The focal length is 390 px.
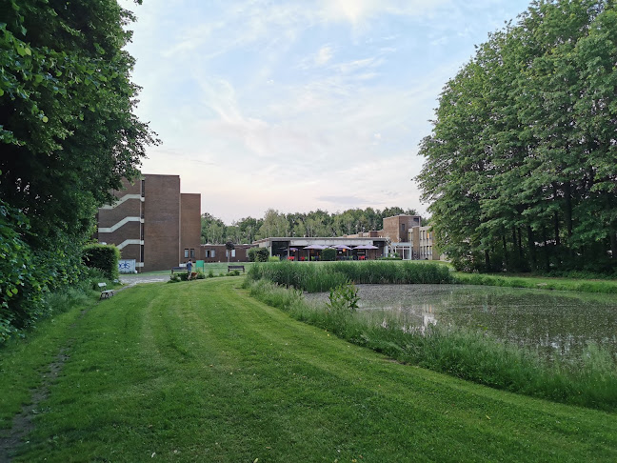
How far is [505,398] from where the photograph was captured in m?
4.78

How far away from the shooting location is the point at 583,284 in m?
19.5

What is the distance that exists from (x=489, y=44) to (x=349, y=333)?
29974 millimetres

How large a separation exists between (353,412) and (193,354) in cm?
323

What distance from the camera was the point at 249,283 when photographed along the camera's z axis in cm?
1816

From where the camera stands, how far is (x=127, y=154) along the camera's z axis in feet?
38.3

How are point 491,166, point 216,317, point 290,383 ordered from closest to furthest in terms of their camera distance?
point 290,383
point 216,317
point 491,166

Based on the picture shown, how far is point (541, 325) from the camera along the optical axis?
35.0ft

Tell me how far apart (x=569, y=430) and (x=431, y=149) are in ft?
100

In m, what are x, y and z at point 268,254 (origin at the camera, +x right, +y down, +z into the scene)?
(-4.48, 2.64, 44.41)

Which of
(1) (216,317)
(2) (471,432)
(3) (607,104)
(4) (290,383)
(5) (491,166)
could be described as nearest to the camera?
(2) (471,432)

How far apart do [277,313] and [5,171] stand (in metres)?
6.96

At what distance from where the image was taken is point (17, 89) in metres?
3.14

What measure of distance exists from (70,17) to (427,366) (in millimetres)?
8873

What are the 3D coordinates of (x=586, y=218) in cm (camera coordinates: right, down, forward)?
(1600, -74, 2261)

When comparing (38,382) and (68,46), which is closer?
(38,382)

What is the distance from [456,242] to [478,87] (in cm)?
1171

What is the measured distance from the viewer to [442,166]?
106ft

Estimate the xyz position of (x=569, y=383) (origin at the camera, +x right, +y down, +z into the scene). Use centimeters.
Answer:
(340, 198, 510)

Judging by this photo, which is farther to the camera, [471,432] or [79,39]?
[79,39]

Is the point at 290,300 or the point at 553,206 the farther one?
the point at 553,206

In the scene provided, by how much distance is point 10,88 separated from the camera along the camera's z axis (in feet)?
10.4

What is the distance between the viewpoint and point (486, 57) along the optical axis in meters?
29.4
